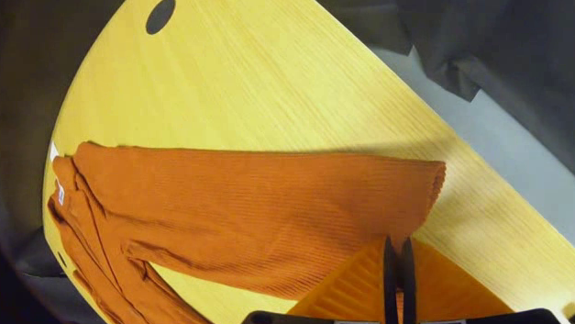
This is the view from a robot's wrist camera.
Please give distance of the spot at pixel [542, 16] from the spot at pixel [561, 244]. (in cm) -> ~43.7 cm.
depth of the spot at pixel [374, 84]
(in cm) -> ~19.2 cm.
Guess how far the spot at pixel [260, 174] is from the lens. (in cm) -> ~22.6 cm.
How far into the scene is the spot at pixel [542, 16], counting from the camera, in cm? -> ~28.3 cm.
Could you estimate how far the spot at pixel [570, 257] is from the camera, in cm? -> ~12.7 cm.
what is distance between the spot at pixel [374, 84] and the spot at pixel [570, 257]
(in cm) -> ~20.9 cm.
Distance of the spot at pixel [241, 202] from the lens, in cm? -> ~23.0 cm.
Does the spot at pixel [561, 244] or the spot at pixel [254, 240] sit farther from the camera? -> The spot at pixel [254, 240].
